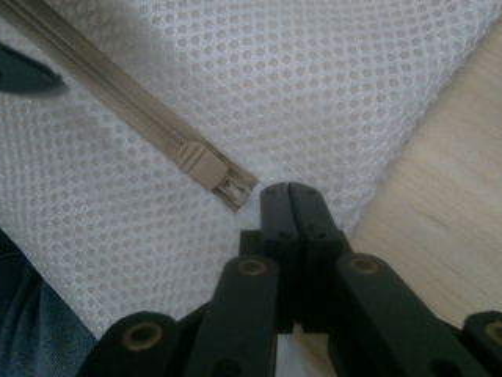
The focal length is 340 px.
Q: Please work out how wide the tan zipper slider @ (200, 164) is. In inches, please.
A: 0.4 inches.
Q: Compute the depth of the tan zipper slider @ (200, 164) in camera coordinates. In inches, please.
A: 4.4 inches.
